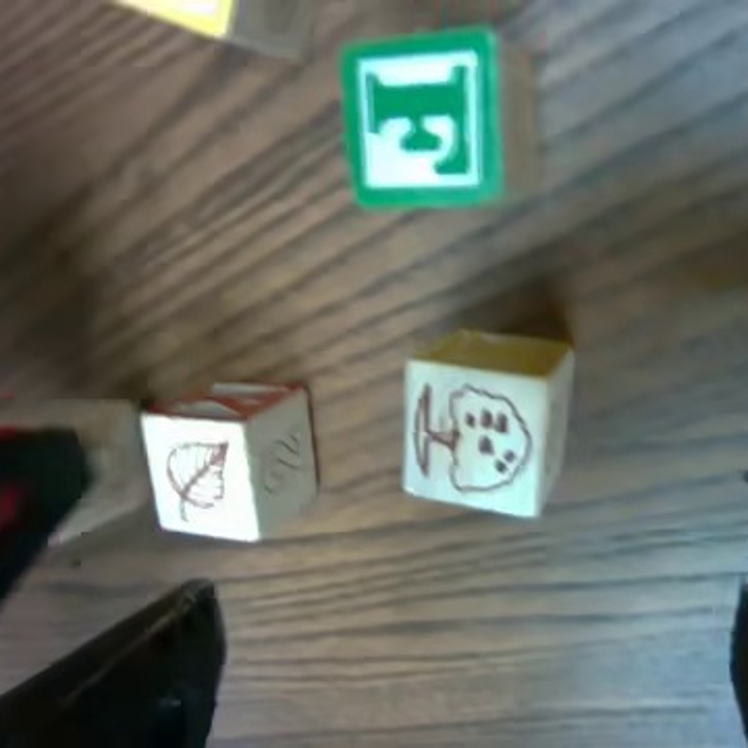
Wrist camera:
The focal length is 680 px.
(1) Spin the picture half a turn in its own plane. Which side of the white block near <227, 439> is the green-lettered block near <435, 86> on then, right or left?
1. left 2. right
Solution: 1
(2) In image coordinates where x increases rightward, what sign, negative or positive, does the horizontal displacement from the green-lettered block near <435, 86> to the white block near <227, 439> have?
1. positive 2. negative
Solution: 2
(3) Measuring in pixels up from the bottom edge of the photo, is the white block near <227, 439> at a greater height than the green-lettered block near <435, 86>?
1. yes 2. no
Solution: 2
